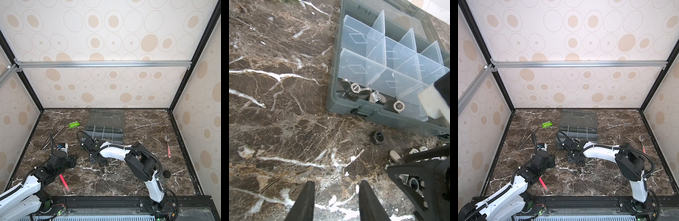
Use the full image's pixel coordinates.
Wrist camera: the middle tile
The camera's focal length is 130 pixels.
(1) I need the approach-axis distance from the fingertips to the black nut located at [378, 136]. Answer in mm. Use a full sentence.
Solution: The approach-axis offset between the TCP and the black nut located at [378, 136] is 116 millimeters.
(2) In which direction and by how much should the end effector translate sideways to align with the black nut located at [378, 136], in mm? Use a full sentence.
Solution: The side-to-side move that centers the gripper on the black nut located at [378, 136] is 72 millimeters to the right.
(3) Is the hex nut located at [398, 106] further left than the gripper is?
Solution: No
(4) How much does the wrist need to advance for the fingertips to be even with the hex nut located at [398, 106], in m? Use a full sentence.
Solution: Measured along the approach axis, the fingertips are short of the hex nut located at [398, 106] by 0.155 meters.
